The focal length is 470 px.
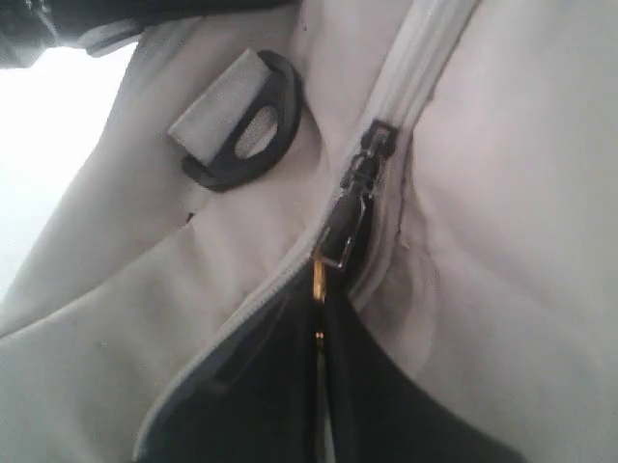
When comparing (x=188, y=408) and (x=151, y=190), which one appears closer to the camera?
(x=188, y=408)

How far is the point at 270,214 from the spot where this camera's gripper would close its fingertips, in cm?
5.0

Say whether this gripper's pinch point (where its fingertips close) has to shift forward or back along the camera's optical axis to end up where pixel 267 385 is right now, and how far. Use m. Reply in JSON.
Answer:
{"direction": "back", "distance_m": 0.042}

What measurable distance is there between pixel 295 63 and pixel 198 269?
0.077 m

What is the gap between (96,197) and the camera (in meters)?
0.153

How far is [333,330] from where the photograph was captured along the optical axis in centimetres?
10.0

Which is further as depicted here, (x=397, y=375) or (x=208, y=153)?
(x=208, y=153)

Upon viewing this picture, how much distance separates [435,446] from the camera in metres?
0.062

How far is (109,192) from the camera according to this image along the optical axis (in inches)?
6.08

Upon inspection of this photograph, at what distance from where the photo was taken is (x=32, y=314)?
0.495 feet

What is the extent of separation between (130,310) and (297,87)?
0.296 feet

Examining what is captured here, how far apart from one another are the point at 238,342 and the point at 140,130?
3.64 inches

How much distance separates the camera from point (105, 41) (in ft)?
0.491

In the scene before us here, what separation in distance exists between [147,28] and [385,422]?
0.136 meters

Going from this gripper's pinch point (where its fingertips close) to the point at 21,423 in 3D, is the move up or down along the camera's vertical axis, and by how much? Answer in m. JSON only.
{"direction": "down", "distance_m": 0.033}

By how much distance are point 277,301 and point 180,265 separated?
5.8cm

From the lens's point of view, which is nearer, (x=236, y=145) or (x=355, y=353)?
(x=355, y=353)

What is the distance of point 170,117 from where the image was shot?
158 mm

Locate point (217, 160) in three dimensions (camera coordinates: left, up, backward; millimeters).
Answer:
(30, 17, -160)

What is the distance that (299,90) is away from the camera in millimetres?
158

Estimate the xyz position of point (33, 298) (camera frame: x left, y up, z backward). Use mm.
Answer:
(86, -27, -151)

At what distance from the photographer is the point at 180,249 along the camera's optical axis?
6.28 inches

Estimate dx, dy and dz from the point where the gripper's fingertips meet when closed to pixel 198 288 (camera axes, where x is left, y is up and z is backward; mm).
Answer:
(35, 7, -35)

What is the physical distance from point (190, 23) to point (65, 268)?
0.088m

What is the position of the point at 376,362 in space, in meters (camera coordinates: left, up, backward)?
(-0.012, -0.027, -0.087)
